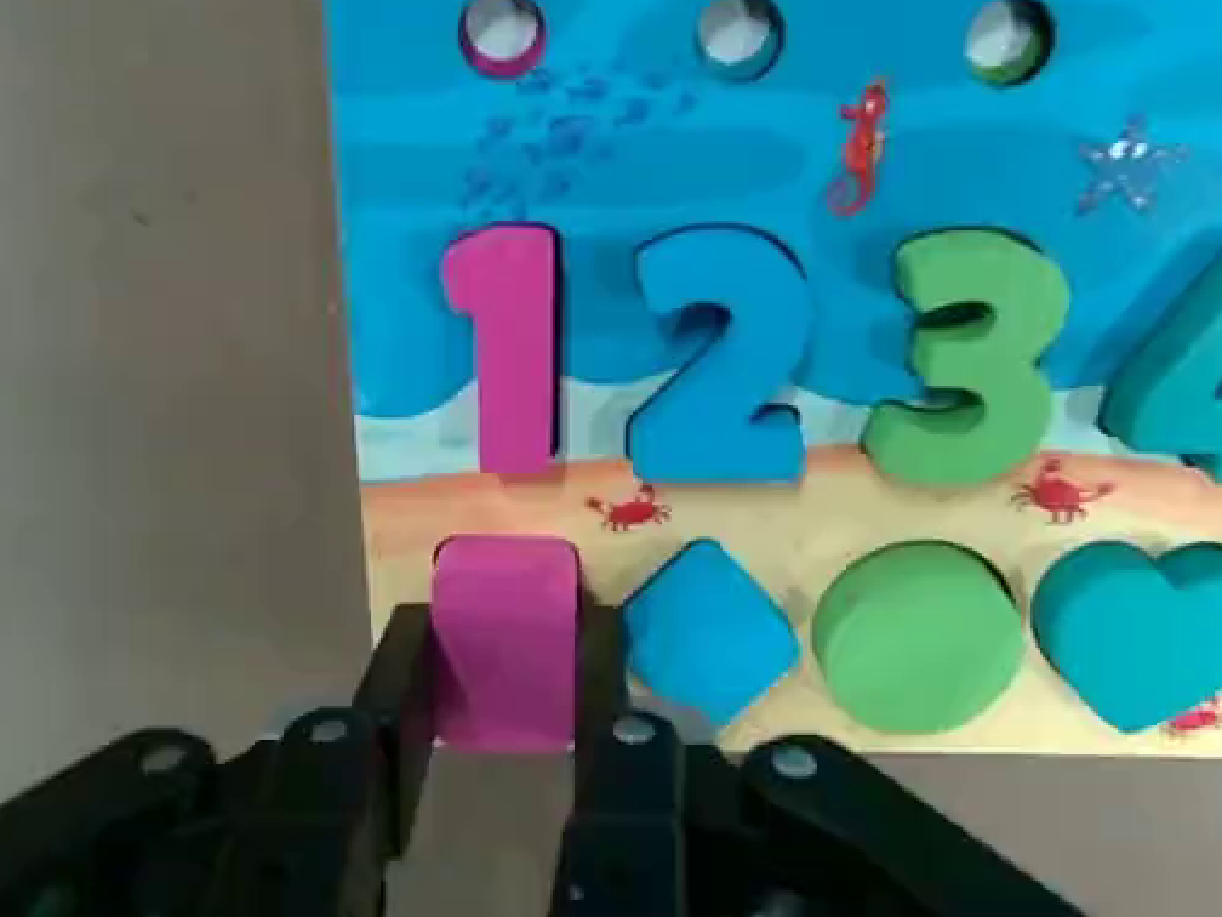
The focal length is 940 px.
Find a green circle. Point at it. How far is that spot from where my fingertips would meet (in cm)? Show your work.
Where the fingertips would meet: pixel (509, 656), depth ≈ 15.6 cm
Green circle: pixel (922, 624), depth ≈ 14.8 cm
Forward = object depth − fingertip depth = 14.8 − 15.6 = -0.8 cm
Right of the fingertips ≈ 6.5 cm
Down from the fingertips ≈ -0.7 cm
Straight-line distance = √(forward² + right² + down²) = √((-0.8)² + 6.5² + (-0.7)²) = 6.6 cm
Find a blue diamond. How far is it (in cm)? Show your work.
Position in the image: (714, 629)
Edges: (650, 691), (760, 585)
Apparent size = √((760 − 650)² + (691 − 585)²) = 153 px
Real size ≈ 2.5 cm
Distance from the camera = focal length × real size / apparent size = 940 × 2.5 / 153 = 15.4 cm
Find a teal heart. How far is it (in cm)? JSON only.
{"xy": [1150, 629], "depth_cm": 14.7}
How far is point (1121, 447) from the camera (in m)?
0.143
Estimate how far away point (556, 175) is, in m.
0.130
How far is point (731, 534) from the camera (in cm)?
14.8
